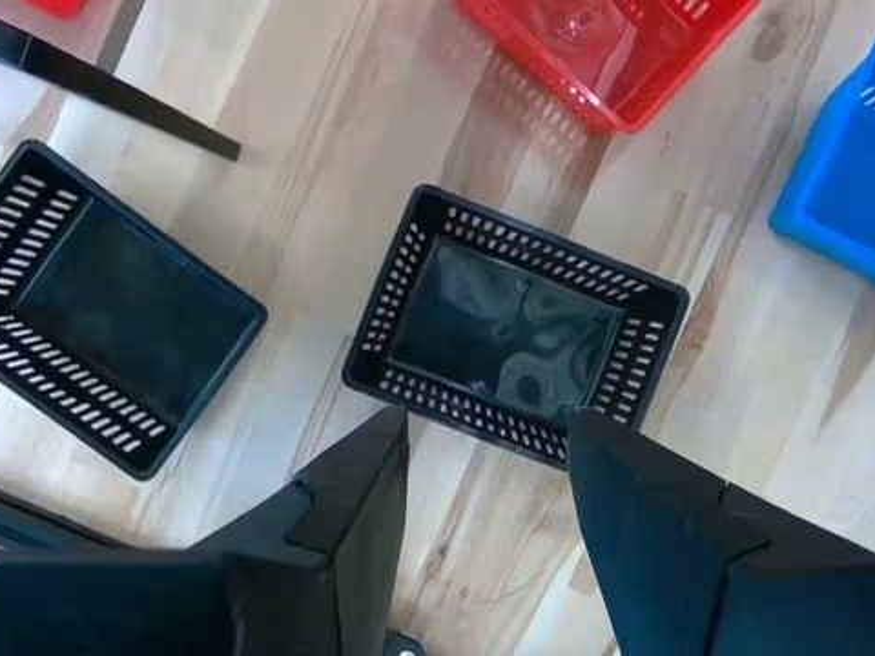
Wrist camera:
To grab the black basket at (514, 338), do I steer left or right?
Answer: right
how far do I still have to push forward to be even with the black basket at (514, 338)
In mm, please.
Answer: 246 millimetres
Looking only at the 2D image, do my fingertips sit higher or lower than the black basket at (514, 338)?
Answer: lower
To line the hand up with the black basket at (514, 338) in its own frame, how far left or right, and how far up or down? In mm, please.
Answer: 32 millimetres right / 72 millimetres down
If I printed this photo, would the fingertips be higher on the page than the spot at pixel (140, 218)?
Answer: no
